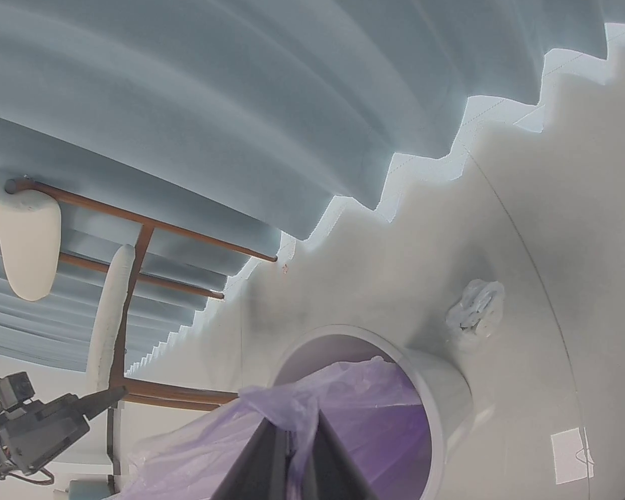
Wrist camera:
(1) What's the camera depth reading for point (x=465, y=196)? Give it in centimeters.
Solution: about 44.2 cm
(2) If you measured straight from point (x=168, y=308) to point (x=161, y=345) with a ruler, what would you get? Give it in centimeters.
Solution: about 56.0 cm
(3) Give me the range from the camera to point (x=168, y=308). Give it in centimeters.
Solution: about 97.8 cm
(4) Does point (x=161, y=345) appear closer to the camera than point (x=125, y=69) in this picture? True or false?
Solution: false
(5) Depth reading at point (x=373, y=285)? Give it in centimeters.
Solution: about 52.8 cm
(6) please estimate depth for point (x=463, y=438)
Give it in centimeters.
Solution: about 30.6 cm
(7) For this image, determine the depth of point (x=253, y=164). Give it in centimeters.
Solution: about 53.4 cm
